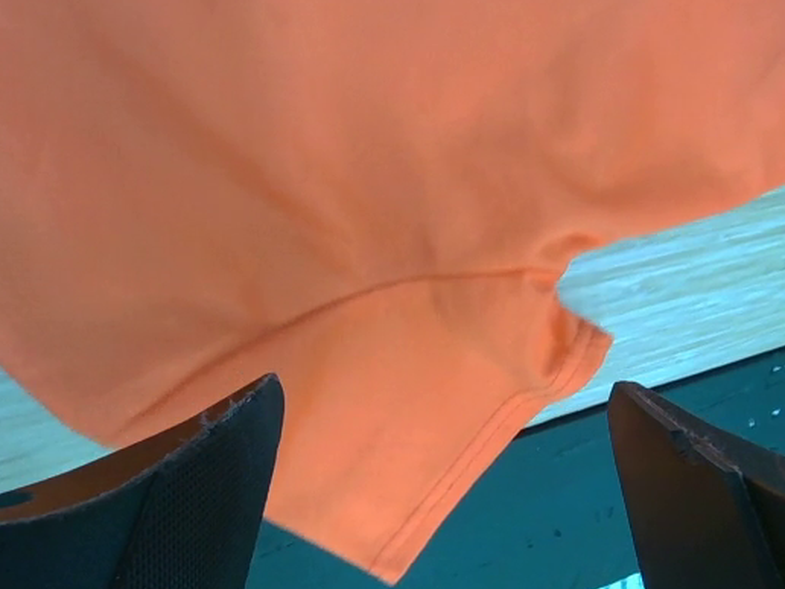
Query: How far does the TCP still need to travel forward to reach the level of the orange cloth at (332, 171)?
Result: 9.4 centimetres
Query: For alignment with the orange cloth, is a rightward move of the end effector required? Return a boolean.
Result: False
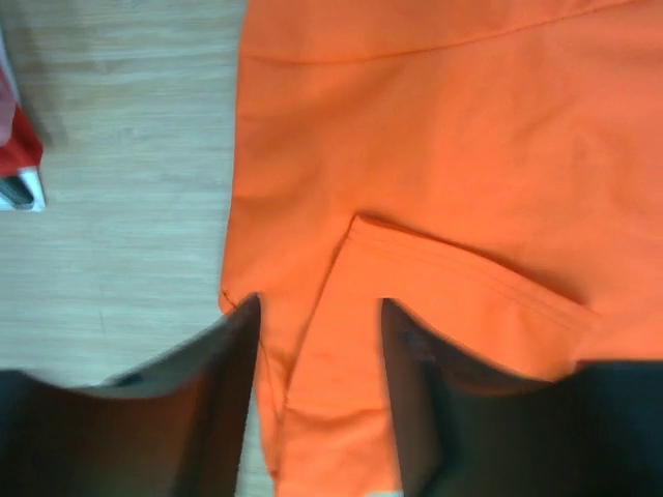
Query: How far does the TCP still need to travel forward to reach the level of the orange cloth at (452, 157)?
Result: 8.3 centimetres
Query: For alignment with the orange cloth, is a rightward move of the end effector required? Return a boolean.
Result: True
